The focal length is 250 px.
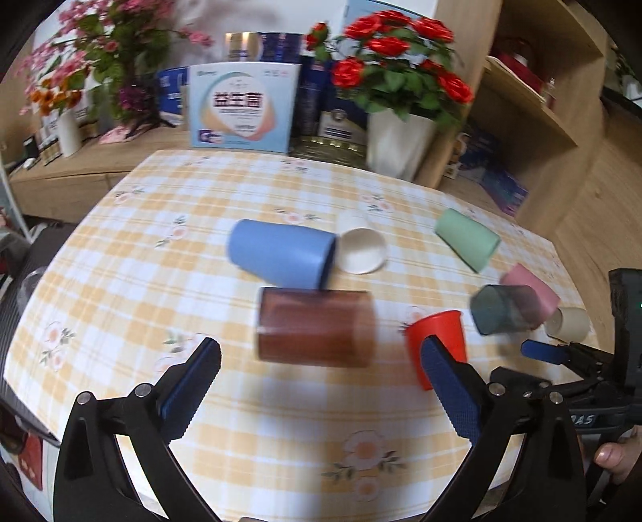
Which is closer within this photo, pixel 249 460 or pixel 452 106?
pixel 249 460

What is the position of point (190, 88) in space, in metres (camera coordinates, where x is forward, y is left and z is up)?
(0.423, 0.314, 0.435)

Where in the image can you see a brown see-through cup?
(315, 327)

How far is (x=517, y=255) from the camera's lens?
435mm

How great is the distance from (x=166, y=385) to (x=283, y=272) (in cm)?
16.5

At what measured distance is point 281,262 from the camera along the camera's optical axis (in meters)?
0.22

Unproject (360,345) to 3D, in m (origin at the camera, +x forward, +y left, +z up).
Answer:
(0.179, -0.031, -0.059)

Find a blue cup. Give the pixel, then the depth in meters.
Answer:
[280,252], 0.224 meters

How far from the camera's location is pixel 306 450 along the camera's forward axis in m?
0.16

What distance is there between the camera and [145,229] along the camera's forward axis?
288 mm

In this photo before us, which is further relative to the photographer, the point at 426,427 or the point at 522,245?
the point at 522,245

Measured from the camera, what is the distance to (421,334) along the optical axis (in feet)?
0.74

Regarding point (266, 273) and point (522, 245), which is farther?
point (522, 245)

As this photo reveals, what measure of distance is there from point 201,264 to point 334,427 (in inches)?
8.84

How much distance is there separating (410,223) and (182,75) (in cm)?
82.7

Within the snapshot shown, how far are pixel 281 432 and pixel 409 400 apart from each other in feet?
0.40

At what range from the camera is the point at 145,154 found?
0.51 meters

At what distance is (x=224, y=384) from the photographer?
0.612 feet

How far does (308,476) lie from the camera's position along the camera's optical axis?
0.476 ft
